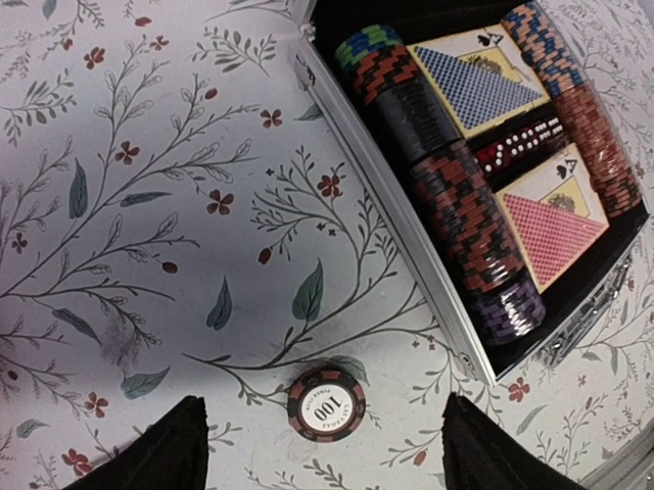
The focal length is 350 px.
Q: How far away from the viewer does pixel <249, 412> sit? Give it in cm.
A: about 16.3 cm
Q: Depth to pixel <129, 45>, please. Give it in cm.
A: about 17.4 cm
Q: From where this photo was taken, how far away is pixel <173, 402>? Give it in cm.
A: about 15.7 cm
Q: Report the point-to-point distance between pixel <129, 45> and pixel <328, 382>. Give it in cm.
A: about 23.2 cm
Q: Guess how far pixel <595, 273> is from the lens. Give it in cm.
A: about 17.1 cm
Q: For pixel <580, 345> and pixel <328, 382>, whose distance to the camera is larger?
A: pixel <580, 345>
